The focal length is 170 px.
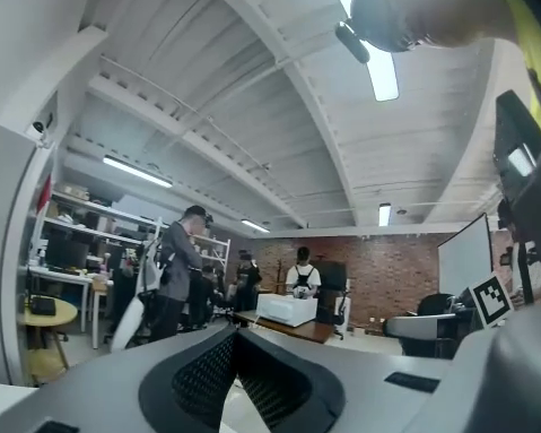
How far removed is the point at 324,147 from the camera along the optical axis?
228.9 cm

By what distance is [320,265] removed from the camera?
413.6 cm

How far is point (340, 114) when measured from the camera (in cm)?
175.9

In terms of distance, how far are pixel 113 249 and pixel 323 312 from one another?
4.106 metres

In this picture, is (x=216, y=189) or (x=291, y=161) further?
(x=216, y=189)

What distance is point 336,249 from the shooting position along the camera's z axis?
4.519 m

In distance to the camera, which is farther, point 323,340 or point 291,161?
point 291,161

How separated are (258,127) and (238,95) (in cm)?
48.4

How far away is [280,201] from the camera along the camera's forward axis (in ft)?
12.750

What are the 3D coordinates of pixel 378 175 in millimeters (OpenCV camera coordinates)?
(1786, -692, 2669)

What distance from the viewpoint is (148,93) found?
56.68 inches

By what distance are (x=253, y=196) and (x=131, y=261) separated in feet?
9.687

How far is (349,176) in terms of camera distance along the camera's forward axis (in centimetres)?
284.1

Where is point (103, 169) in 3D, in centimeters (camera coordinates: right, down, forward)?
(-315.5, -105.9, 234.8)

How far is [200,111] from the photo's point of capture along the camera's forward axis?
1.781 m

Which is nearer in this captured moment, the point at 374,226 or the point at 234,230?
the point at 374,226

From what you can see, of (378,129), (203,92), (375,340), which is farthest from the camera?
(375,340)

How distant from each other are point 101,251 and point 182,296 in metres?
2.171

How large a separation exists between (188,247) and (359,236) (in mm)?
4348

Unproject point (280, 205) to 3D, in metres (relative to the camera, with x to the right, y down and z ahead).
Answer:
(0.229, -0.253, 3.850)

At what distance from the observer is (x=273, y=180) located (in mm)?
3205

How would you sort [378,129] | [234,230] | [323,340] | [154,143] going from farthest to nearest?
1. [234,230]
2. [154,143]
3. [378,129]
4. [323,340]

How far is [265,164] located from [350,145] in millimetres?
1275
